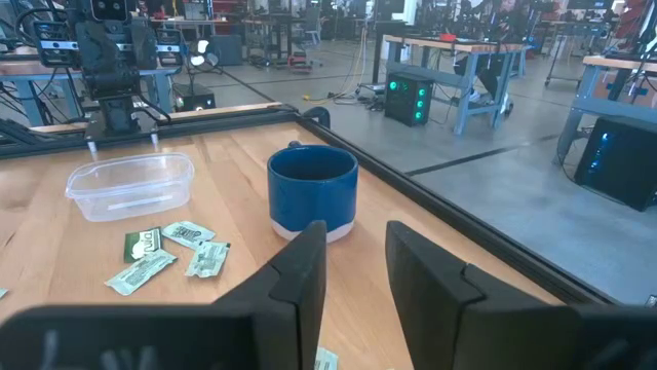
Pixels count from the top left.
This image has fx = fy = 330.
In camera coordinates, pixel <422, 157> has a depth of 264.4 centimetres.
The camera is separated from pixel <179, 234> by 38.4 centimetres.
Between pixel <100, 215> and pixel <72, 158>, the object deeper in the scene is pixel <72, 158>.
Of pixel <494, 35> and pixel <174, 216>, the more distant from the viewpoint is pixel <494, 35>.
